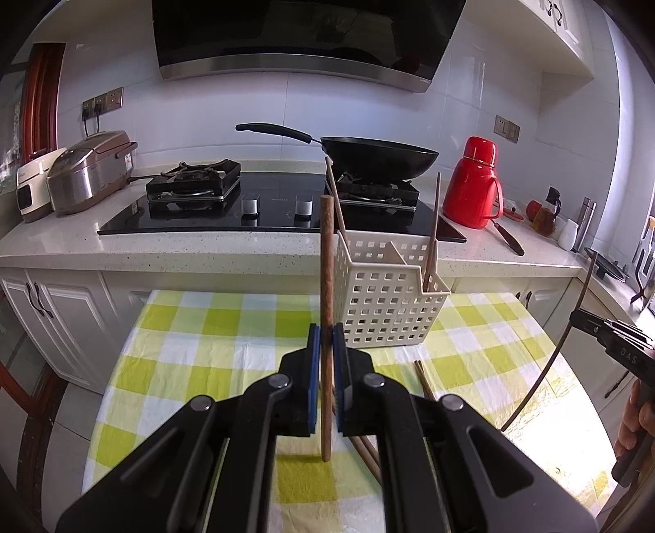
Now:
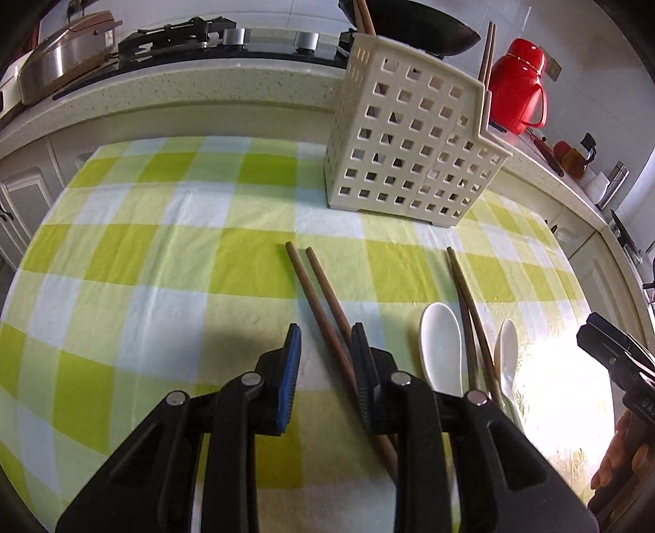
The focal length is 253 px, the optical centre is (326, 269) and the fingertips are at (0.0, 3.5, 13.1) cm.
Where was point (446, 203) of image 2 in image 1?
[411, 333]
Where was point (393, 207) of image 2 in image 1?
[376, 343]
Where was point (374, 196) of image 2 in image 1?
[363, 340]
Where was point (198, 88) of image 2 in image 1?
[236, 265]
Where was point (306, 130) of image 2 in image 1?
[314, 287]
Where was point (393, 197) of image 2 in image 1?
[375, 338]
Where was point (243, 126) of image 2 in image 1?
[269, 285]
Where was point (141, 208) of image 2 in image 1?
[215, 355]
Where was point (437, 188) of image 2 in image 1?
[402, 327]
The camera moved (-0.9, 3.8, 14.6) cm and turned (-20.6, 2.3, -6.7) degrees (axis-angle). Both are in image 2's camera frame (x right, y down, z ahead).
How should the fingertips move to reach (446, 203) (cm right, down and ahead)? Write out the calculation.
Same point in image 1: (411, 333)
Lens distortion: too large to triangulate
Depth by eye ≈ 21.4 cm
Right of the camera ≈ 11.3 cm
Down from the camera ≈ -6.2 cm
From the fingertips = (right, down, depth) - fingertips = (11.3, -6.2, 21.4) - (0.0, 3.5, 13.1) = (11.3, -9.7, 8.3) cm
Between the fingers? no
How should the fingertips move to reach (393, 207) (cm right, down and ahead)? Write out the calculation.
Same point in image 1: (376, 343)
Lens distortion: too large to triangulate
Depth by eye ≈ 21.8 cm
Right of the camera ≈ 6.1 cm
Down from the camera ≈ -5.6 cm
From the fingertips = (right, down, depth) - fingertips = (6.1, -5.6, 21.8) - (0.0, 3.5, 13.1) = (6.1, -9.1, 8.7) cm
Between the fingers? no
